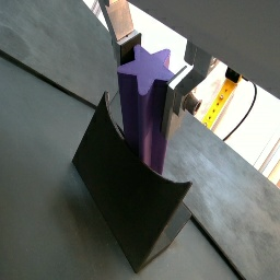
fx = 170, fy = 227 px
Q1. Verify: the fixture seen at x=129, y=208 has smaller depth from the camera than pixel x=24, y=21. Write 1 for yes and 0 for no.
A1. 1

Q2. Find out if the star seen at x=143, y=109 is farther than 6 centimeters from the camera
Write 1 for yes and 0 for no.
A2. 1

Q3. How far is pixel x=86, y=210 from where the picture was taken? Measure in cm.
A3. approximately 15.9 centimeters

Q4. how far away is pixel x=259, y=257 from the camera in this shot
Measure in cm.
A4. approximately 30.1 centimeters

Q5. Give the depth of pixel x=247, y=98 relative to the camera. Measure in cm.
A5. approximately 52.8 centimeters

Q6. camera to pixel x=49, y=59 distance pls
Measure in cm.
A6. approximately 35.4 centimeters

